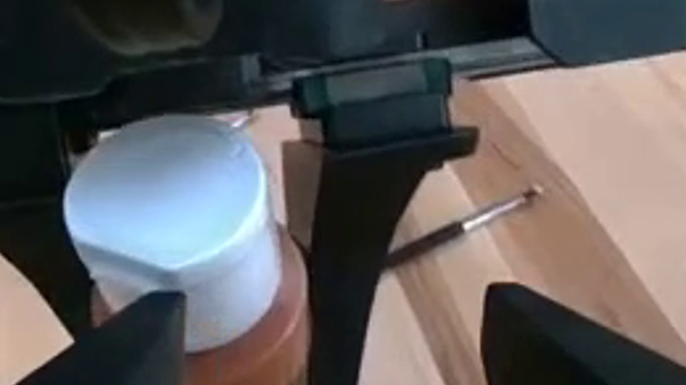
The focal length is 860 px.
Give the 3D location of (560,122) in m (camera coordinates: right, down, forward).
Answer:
(0.101, -0.033, 0.412)

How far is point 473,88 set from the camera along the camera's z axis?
0.44 metres

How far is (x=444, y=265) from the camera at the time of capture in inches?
14.58

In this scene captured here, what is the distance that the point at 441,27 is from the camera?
16.2cm

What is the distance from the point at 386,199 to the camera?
6.14 inches

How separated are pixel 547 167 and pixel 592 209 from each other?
1.20 inches

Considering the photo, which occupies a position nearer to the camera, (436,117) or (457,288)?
(436,117)

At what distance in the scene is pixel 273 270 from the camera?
0.385ft

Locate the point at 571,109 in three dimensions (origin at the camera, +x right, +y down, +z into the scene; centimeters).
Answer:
(10.7, -4.0, 41.6)

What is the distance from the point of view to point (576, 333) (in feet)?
0.30

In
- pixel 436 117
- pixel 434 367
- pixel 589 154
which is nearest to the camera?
pixel 436 117

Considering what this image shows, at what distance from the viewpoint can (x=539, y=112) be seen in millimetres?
420

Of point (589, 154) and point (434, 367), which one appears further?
point (589, 154)

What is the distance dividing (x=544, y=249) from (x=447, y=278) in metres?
0.04

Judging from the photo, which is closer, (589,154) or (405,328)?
(405,328)

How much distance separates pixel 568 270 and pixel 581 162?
0.197 feet

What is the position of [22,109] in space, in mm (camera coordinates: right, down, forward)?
(-56, -14, 143)

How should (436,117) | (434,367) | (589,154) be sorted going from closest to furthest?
(436,117) → (434,367) → (589,154)

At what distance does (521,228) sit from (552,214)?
15 millimetres

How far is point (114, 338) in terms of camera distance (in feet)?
0.28

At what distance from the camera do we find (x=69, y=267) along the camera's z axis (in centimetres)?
14.9

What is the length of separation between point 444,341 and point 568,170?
103 mm

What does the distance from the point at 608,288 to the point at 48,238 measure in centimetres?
25.8
